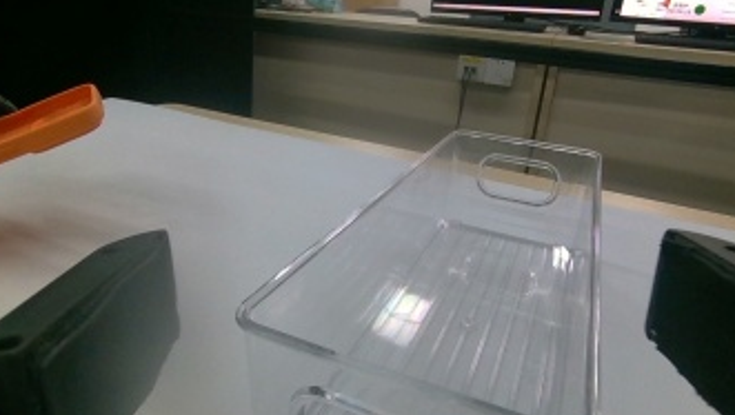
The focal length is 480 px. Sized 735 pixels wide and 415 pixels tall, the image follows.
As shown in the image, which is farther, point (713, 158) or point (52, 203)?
point (713, 158)

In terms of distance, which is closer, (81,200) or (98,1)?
(81,200)

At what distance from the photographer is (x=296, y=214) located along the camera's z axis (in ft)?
1.226

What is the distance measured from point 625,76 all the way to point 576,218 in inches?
48.35

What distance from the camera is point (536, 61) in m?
1.409

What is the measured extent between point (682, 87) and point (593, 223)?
1.362m

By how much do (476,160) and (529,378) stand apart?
0.169 metres

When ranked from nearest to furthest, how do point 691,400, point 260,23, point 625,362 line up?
point 691,400 → point 625,362 → point 260,23

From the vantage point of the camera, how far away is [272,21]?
1725 millimetres

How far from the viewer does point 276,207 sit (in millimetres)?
383

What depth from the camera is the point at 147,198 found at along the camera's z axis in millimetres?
387

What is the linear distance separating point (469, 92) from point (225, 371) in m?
1.437

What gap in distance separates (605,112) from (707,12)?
465 mm

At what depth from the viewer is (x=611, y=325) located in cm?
26.5

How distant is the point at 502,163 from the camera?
34.5 centimetres

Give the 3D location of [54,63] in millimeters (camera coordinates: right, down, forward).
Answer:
(-791, -365, 1214)

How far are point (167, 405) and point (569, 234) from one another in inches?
10.79

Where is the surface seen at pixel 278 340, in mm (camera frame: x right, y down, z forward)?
(-24, 36, 132)

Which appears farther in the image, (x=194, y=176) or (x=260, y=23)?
(x=260, y=23)

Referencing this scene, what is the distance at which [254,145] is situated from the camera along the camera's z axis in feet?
1.705

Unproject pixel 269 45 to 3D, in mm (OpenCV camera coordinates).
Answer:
(-358, -595, 1774)

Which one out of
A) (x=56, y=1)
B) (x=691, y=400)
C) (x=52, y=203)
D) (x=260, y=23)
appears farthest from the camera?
(x=260, y=23)

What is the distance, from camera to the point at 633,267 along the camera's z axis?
0.326 m
